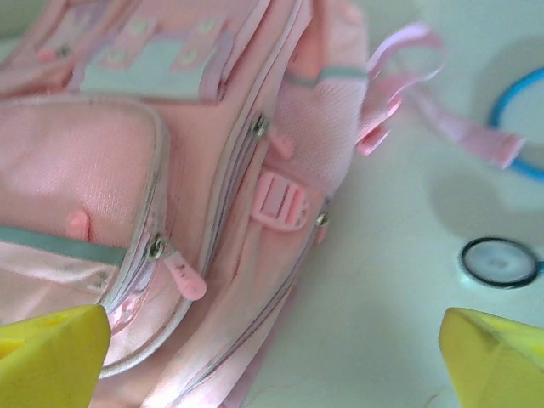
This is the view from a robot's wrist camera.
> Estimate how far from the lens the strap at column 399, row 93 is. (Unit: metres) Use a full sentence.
The depth of the strap at column 399, row 93 is 0.301 m.
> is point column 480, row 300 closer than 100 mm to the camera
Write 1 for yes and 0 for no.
0
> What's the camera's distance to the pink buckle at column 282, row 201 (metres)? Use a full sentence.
The z-distance from the camera to the pink buckle at column 282, row 201 is 0.214 m.
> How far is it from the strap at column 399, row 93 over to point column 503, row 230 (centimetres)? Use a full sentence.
Measured point to point, the strap at column 399, row 93 and point column 503, row 230 are 14.3 cm apart.
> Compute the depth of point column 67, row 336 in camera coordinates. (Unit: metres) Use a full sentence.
The camera is separated from point column 67, row 336 by 0.077 m.
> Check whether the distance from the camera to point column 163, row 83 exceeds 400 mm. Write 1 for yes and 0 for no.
0
